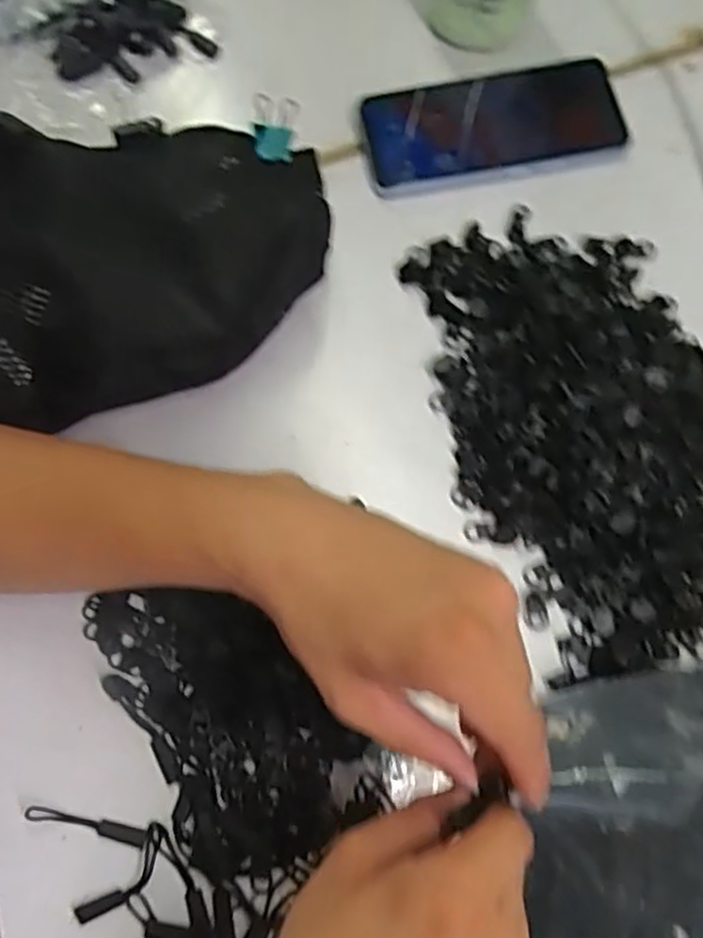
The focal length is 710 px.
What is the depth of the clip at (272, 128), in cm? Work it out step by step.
Edge pixels: (271, 97), (271, 163)
True size across the line of sight ≈ 3.6 cm
Apparent size = 163 − 97 = 66 px
Depth = focal length × true size / apparent size = 710 × 3.6 / 66 = 38.7 cm
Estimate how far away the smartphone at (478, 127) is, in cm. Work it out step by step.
Edge pixels: (362, 150), (616, 97)
True size across the line of sight ≈ 16.4 cm
Apparent size = √((616 − 362)² + (150 − 97)²) = 259 px
Depth = focal length × true size / apparent size = 710 × 16.4 / 259 = 45.0 cm
